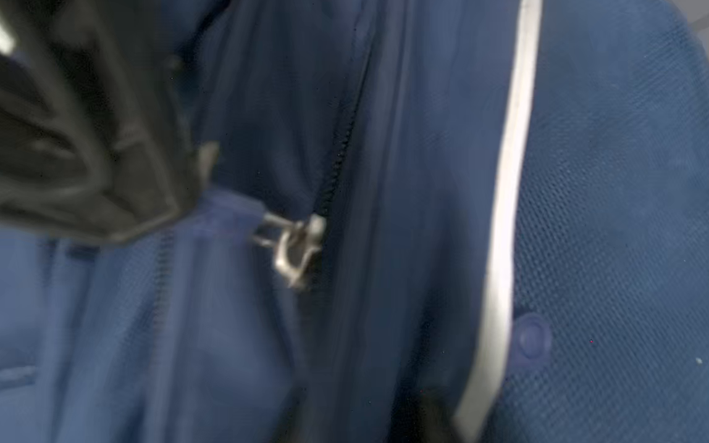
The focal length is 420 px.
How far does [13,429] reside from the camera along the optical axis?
112 millimetres

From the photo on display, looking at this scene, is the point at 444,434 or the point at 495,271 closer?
the point at 444,434

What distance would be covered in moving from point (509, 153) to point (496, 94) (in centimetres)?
1.7

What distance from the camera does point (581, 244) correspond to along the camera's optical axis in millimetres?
119

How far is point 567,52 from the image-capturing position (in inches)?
5.10

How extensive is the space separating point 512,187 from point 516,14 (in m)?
0.053

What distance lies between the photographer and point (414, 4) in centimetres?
10.0

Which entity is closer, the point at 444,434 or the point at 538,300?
the point at 444,434

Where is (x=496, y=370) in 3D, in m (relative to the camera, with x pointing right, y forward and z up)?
(0.034, 0.102, -0.033)

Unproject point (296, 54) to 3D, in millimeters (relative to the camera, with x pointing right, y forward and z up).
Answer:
(-16, 108, 42)

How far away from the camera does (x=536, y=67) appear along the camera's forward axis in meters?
0.121

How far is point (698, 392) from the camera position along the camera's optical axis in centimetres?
12.6

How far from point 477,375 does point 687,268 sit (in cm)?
9.1

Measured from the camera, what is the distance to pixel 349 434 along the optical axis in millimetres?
78

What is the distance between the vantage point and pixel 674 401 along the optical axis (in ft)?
0.400

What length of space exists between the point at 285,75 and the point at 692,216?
0.145 meters

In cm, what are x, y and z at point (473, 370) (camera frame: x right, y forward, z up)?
(2.8, 10.1, -3.2)

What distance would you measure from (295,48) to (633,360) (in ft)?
0.409

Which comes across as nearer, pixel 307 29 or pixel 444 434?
pixel 444 434

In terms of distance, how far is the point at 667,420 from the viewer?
0.393 ft
